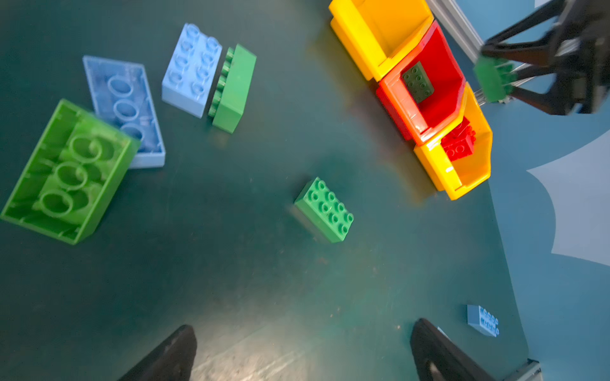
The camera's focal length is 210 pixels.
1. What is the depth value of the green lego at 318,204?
Roughly 22.1 centimeters
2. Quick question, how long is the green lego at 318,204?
Roughly 6.6 centimeters
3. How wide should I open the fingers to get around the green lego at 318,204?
Roughly 3.6 centimeters
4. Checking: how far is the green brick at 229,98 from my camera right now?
Roughly 17.5 centimeters
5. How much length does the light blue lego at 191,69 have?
Roughly 6.6 centimeters
